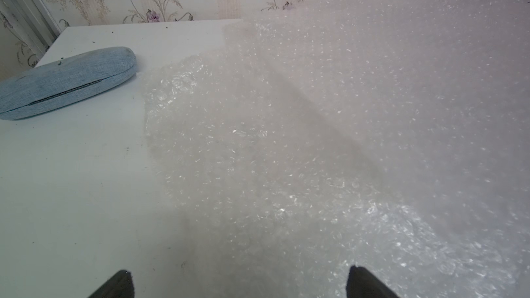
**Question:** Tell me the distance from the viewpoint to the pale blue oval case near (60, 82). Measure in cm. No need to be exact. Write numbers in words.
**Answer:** Twenty-five centimetres.

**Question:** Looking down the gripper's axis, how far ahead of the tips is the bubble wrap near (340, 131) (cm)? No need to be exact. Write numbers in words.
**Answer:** Fourteen centimetres.

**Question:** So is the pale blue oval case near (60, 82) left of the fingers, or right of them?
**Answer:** Left.

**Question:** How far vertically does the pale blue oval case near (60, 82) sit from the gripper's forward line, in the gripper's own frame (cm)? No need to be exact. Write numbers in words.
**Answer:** Five centimetres up.

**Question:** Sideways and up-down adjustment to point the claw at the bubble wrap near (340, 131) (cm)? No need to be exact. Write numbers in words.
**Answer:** Nine centimetres to the right, then one centimetre up.

